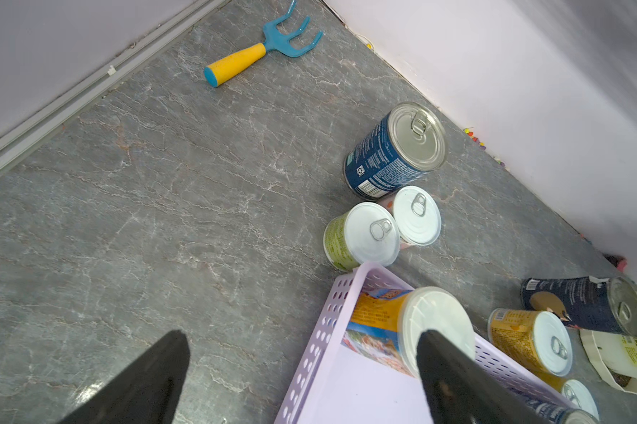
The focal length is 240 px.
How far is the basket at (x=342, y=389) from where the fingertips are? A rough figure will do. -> About 0.25 meters.
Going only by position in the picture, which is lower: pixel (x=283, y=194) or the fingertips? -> The fingertips.
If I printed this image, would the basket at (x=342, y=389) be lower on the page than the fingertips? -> Yes.
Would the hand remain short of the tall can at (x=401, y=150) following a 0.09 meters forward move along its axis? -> Yes.
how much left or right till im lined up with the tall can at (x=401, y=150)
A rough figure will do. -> 0.12 meters to the right.
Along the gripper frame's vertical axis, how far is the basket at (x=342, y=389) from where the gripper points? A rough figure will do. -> 0.22 meters down.
